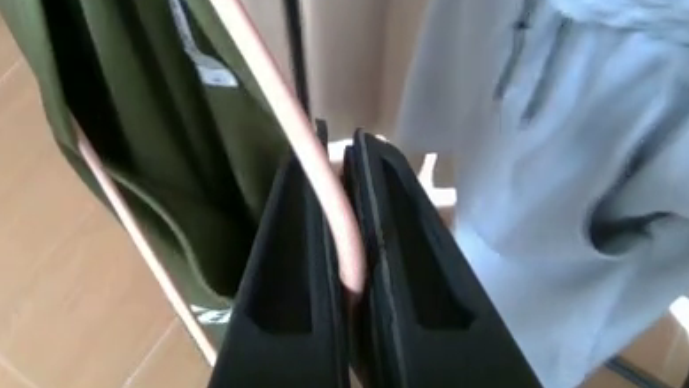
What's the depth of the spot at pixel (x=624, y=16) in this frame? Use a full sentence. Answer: The z-distance from the camera to the spot at pixel (x=624, y=16) is 0.291 m.
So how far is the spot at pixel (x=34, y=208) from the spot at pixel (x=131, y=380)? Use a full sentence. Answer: The straight-line distance between the spot at pixel (x=34, y=208) and the spot at pixel (x=131, y=380) is 0.456 m.
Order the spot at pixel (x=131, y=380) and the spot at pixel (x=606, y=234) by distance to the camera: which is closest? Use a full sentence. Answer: Comparing how far the spot at pixel (x=131, y=380) and the spot at pixel (x=606, y=234) are from the camera, the nearer is the spot at pixel (x=606, y=234).
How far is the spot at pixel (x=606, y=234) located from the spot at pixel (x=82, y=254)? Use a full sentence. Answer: Measured point to point, the spot at pixel (x=606, y=234) and the spot at pixel (x=82, y=254) are 1.111 m apart.
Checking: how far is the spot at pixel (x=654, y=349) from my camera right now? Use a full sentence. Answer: The range from the camera to the spot at pixel (x=654, y=349) is 1.088 m.
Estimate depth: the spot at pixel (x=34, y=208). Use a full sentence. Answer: The spot at pixel (x=34, y=208) lies at roughly 1.242 m from the camera.
